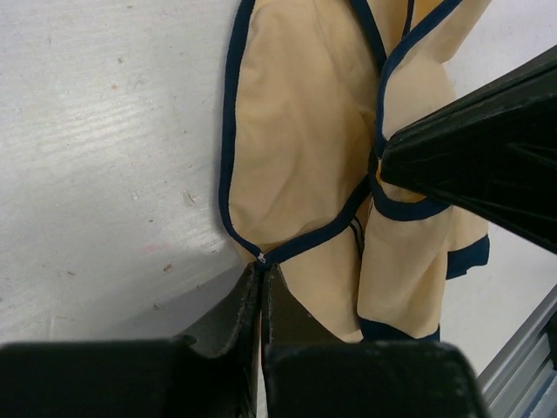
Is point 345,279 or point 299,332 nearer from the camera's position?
point 299,332

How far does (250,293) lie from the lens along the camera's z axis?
4.19 inches

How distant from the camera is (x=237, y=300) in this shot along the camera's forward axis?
10.1 centimetres

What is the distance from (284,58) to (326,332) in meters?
0.128

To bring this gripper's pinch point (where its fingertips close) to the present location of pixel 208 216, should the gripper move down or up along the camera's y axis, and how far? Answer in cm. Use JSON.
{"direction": "up", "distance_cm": 2.2}

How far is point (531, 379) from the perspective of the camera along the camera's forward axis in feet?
0.983

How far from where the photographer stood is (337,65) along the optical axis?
17.3 centimetres

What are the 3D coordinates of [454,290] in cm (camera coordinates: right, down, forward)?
(12.1, 5.6, 23.9)

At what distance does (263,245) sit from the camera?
15.3 centimetres

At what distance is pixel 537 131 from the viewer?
77mm

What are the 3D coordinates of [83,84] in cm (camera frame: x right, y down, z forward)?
(-7.1, -4.4, 11.8)

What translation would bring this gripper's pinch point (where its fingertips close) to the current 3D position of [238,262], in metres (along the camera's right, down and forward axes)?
(-0.012, -0.002, 0.003)

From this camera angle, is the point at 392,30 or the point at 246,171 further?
the point at 392,30

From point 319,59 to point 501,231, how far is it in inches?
8.29

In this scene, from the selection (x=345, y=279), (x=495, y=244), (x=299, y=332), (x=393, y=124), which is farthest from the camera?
(x=495, y=244)

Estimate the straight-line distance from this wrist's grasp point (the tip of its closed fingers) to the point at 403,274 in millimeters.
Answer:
61

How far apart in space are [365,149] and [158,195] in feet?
0.358

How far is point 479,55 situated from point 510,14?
0.193ft

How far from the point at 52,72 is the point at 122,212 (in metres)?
0.052

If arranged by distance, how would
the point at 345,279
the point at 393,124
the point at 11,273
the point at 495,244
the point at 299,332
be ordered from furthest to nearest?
the point at 495,244 > the point at 345,279 > the point at 393,124 > the point at 11,273 > the point at 299,332

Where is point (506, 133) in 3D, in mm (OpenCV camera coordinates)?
(54, -19, 82)

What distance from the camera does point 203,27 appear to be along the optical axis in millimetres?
139

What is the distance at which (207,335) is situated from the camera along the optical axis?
0.075m

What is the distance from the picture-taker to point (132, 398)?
0.098 feet

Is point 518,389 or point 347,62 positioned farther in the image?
point 518,389

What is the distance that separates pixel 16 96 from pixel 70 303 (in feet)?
0.233

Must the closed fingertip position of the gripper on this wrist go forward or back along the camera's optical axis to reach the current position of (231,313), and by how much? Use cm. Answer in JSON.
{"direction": "back", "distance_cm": 5.8}
